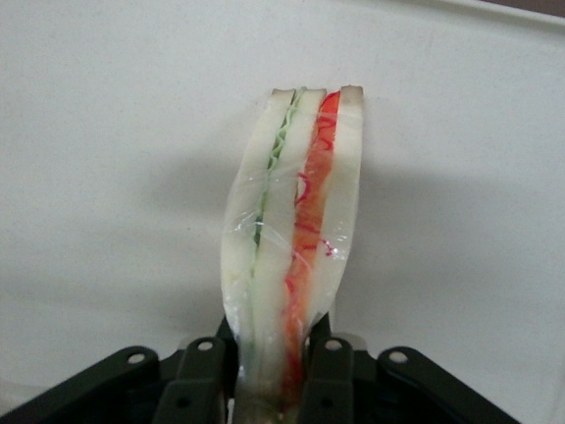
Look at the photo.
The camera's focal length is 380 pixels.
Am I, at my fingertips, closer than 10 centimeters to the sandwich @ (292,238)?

Yes.

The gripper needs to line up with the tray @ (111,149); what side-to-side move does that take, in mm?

Left 89 millimeters.

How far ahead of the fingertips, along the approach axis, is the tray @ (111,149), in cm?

4.3 centimeters.

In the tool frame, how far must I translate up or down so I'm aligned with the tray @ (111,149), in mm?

Up 69 millimeters.

